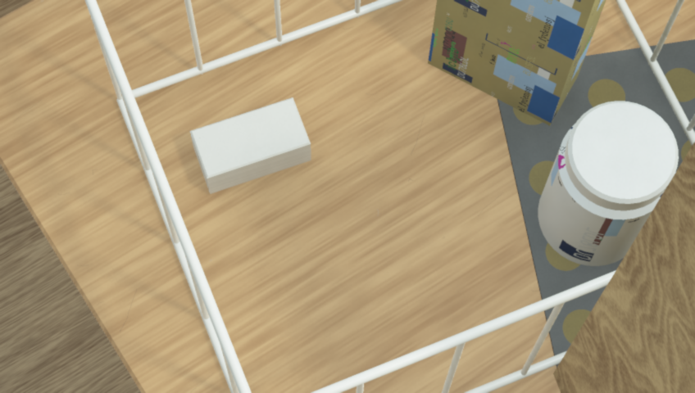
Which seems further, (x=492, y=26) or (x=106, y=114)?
(x=106, y=114)

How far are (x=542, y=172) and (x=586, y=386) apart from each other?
16.0cm

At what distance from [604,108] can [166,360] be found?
28.7 cm

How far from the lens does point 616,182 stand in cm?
78.7

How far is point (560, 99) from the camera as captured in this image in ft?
2.921

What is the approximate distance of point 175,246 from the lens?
881 mm

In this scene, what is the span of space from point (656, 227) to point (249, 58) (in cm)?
39.3

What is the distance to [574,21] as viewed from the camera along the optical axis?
2.591 feet

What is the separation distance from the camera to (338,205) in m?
0.900

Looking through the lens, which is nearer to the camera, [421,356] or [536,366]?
[421,356]

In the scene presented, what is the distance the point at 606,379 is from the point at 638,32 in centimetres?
27.1

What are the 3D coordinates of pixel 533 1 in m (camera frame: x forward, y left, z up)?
(0.793, -0.098, 0.103)

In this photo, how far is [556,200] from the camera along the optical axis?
0.833 metres

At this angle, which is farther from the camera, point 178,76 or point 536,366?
point 178,76

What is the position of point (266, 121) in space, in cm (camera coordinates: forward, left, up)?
(88.4, 4.7, 4.4)

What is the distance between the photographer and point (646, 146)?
79.4 centimetres

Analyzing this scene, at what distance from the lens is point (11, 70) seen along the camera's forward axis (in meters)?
0.927
